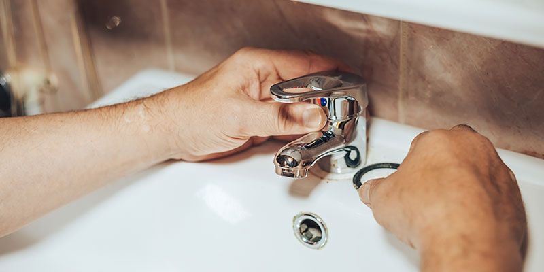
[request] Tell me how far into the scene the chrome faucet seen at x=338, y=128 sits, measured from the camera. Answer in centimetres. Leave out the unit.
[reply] 80.6
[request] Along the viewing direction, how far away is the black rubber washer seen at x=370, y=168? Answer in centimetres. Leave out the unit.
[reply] 84.9
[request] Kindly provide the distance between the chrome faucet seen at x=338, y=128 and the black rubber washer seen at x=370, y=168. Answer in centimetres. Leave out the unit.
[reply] 6.5
